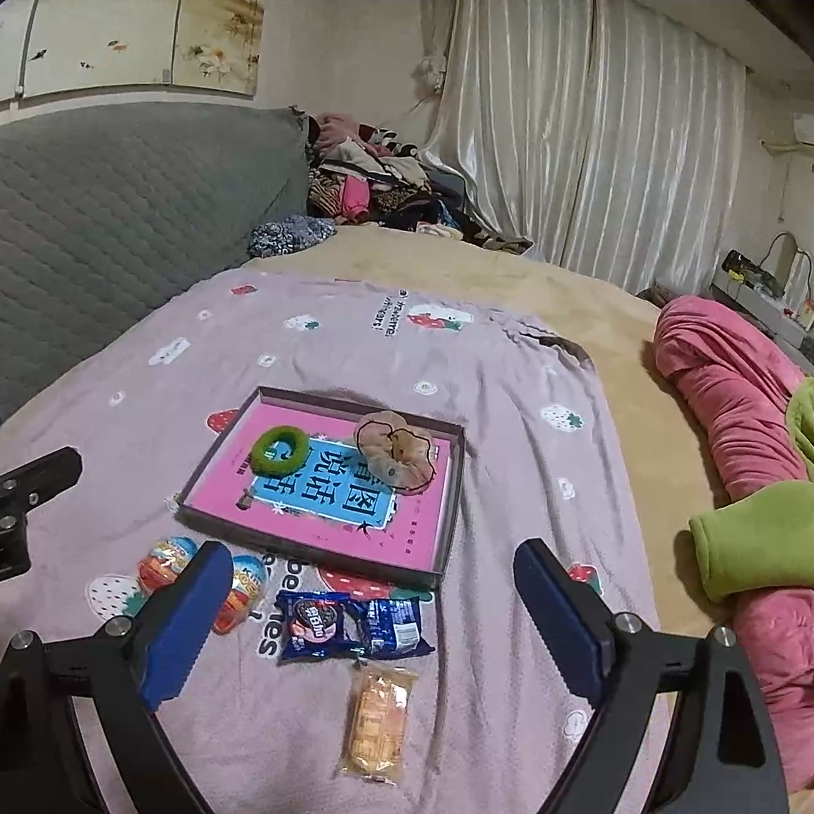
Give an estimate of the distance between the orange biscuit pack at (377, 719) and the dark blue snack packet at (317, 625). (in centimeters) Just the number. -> 10.0
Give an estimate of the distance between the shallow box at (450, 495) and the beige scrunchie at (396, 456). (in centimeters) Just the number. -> 8.2
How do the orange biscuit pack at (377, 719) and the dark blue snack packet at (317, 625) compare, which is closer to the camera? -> orange biscuit pack
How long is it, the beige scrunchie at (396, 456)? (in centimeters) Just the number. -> 11.0
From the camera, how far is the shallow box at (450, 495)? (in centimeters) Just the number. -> 45.7
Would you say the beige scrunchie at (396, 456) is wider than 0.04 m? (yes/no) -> yes
